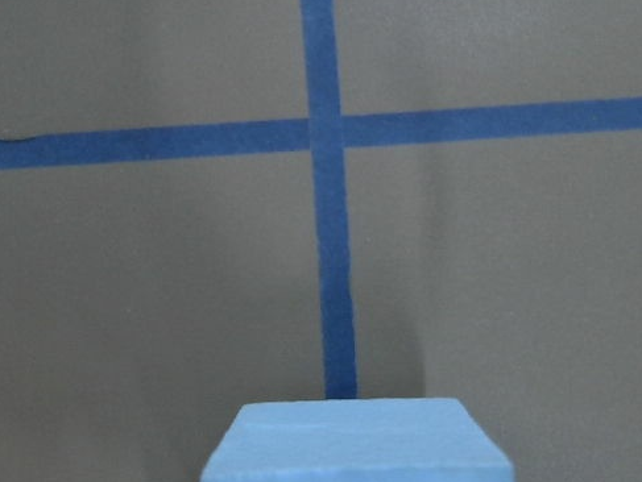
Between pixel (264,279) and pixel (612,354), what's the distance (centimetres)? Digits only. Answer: 10.9
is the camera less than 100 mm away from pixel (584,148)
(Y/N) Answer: N
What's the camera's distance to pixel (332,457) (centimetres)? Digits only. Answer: 12.6
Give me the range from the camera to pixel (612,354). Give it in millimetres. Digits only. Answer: 188
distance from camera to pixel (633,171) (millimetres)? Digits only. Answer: 189
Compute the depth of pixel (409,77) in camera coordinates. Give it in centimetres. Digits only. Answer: 18.8
